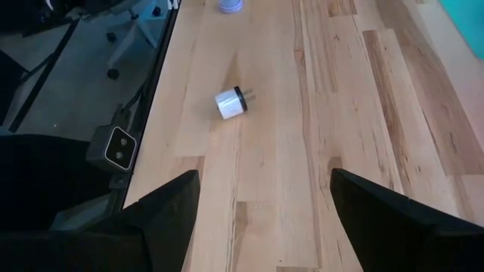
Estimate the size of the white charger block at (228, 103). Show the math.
Actual span ≈ 3.4 cm
Edge pixels: (218, 108), (243, 97)
Apparent span = √((243 − 218)² + (108 − 97)²) = 27 px
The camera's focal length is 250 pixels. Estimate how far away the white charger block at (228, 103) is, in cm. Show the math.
Depth = focal length × actual span / apparent span = 250 × 3.4 / 27 = 31.5 cm
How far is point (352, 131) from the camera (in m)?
0.295
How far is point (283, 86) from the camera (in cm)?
34.3
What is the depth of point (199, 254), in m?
0.255
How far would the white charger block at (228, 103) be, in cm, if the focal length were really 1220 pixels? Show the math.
Depth = focal length × actual span / apparent span = 1220 × 3.4 / 27 = 153.6 cm
